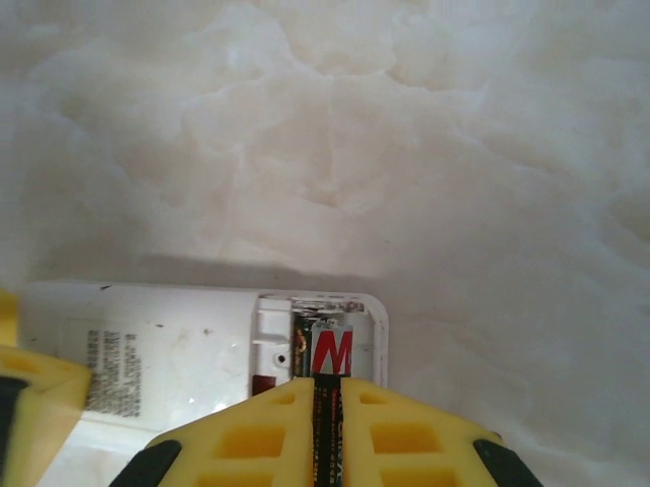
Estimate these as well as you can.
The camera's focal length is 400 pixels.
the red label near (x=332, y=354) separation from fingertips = 1 cm
